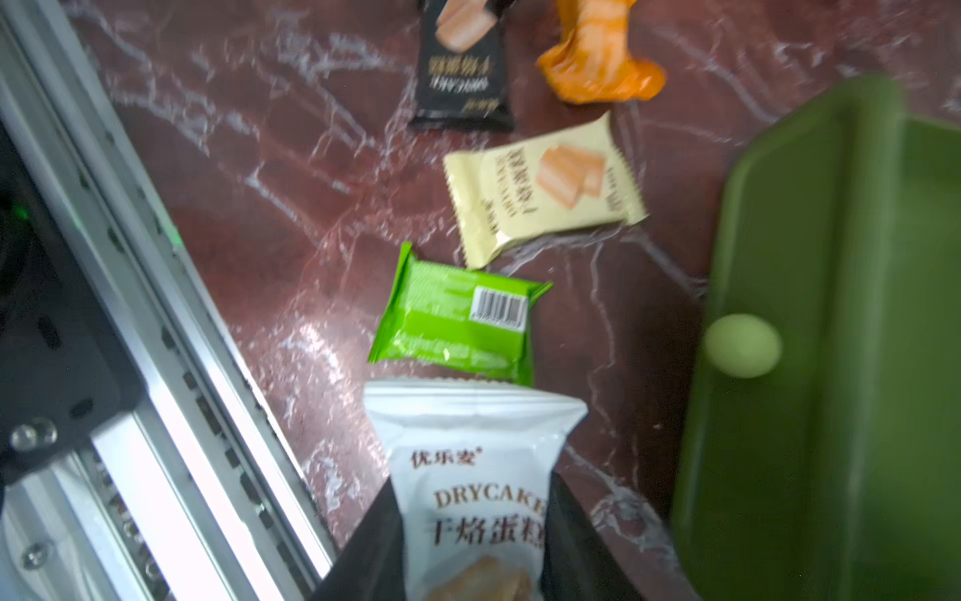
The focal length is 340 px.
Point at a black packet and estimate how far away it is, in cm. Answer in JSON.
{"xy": [462, 80], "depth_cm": 16.5}
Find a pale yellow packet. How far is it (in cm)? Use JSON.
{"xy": [555, 182], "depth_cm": 16.2}
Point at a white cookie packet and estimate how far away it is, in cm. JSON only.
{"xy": [472, 439], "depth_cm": 7.8}
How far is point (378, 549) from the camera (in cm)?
6.7
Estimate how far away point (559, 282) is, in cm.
17.5
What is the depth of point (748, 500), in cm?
13.6
